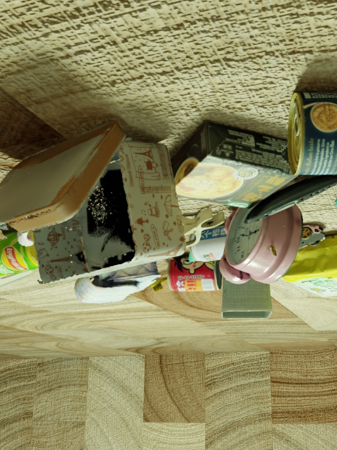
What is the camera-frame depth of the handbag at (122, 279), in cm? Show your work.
Edges: (75, 295), (160, 276)
Actual span parallel to the image plane: about 16.1 cm
Span in pixels = sqrt((160 - 75)^2 + (295 - 276)^2) = 87 px
Focal length: about 580 px
Depth = focal length * actual span / span in pixels = 580 * 16.1 / 87 = 107.3 cm
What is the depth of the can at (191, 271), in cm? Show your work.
Edges: (167, 273), (220, 273)
Actual span parallel to the image plane: about 9.9 cm
Span in pixels = 220 - 167 = 53 px
Depth = focal length * actual span / span in pixels = 580 * 9.9 / 53 = 108.3 cm
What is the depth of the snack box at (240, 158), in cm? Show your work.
Edges: (173, 155), (295, 177)
Actual span parallel to the image plane: about 13.9 cm
Span in pixels = sqrt((295 - 173)^2 + (177 - 155)^2) = 124 px
Depth = focal length * actual span / span in pixels = 580 * 13.9 / 124 = 65.0 cm
